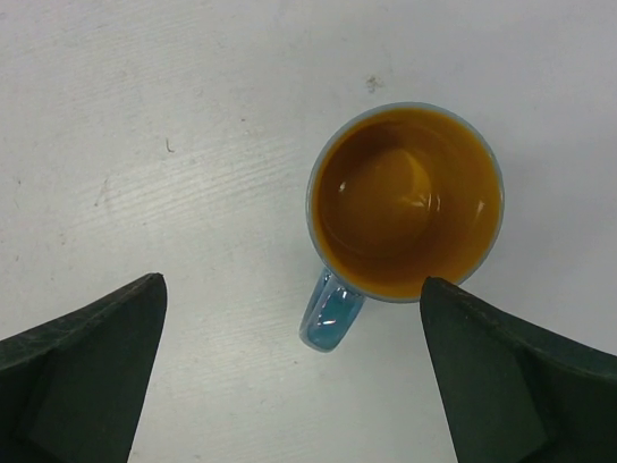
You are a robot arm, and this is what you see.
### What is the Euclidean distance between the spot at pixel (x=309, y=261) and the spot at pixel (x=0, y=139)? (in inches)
9.1

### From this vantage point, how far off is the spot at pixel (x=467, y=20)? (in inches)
11.5

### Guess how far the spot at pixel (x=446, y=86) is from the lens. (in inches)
11.6

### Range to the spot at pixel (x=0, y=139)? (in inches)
12.0

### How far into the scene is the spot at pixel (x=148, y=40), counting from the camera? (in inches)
11.7

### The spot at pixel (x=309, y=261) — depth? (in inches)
12.1

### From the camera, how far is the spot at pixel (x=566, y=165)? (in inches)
11.7

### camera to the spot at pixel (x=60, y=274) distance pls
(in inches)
12.3

